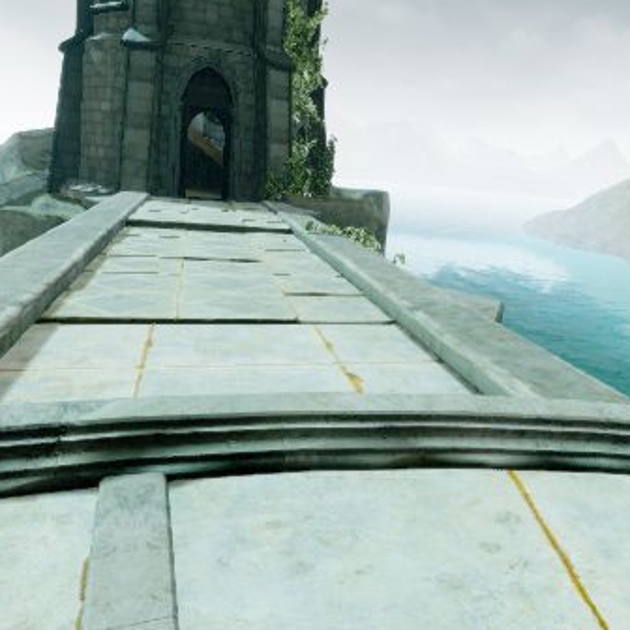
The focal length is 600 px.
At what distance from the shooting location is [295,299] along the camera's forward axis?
20.1ft

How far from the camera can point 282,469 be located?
2.65m

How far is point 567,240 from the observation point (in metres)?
61.3

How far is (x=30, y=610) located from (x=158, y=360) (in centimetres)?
240

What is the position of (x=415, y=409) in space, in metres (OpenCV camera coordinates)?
(0.50, 0.44, 2.89)

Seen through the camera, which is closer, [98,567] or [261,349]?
[98,567]

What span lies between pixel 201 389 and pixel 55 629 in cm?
199

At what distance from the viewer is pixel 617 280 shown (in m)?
50.8

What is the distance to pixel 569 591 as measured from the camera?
1.97 meters

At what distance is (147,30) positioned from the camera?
15.6 meters

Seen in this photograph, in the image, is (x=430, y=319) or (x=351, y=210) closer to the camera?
(x=430, y=319)

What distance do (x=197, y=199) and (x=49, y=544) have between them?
1560 cm

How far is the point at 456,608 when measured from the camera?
1899 mm

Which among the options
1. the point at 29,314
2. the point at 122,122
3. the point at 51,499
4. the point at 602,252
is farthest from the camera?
the point at 602,252

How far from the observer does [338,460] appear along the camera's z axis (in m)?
2.71

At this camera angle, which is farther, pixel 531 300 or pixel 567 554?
pixel 531 300

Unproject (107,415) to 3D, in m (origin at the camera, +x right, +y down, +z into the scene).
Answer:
(-0.84, 0.40, 2.72)

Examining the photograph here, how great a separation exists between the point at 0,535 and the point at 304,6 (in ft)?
61.7

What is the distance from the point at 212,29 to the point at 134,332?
13665 mm

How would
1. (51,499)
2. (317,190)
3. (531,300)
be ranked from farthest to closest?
1. (531,300)
2. (317,190)
3. (51,499)

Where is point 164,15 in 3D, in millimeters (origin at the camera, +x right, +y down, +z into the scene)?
(-3839, -7825, 15623)

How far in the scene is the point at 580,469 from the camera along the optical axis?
271cm

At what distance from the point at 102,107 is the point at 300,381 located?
15.3m
